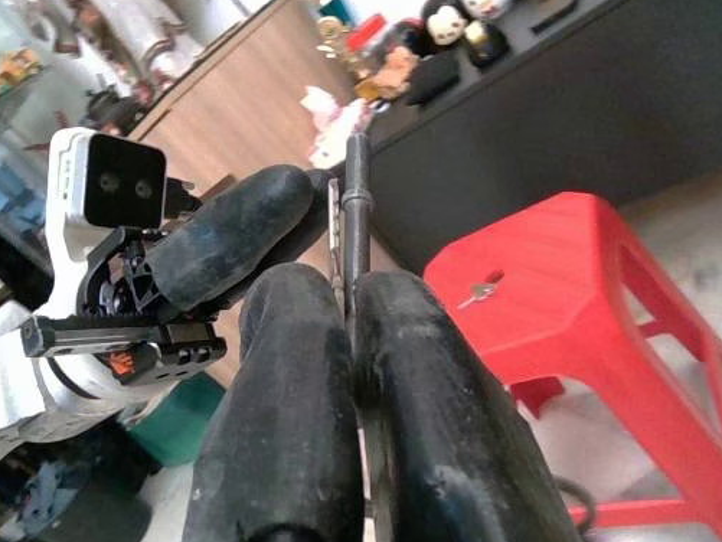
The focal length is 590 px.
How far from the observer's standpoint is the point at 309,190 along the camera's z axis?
0.190 metres

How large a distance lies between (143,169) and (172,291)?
0.259 feet

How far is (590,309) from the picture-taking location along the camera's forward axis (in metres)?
0.589

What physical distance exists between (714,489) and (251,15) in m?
1.175

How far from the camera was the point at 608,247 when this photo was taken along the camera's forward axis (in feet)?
2.323

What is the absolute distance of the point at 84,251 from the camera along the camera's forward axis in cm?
24.2

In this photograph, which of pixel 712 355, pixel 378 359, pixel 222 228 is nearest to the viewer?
pixel 378 359

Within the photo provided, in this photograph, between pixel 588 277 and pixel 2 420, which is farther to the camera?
pixel 588 277

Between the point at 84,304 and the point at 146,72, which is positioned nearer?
the point at 84,304

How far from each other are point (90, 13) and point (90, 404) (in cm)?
109.0

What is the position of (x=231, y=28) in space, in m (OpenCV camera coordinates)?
(-0.290, -0.538, 1.281)

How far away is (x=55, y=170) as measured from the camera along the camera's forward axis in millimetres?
244

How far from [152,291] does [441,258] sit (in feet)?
2.223

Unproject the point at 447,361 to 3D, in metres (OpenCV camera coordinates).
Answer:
(0.010, 0.010, 0.066)

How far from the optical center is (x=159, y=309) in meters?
0.218

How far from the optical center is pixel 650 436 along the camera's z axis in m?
0.636

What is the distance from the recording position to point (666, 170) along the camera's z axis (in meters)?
0.938
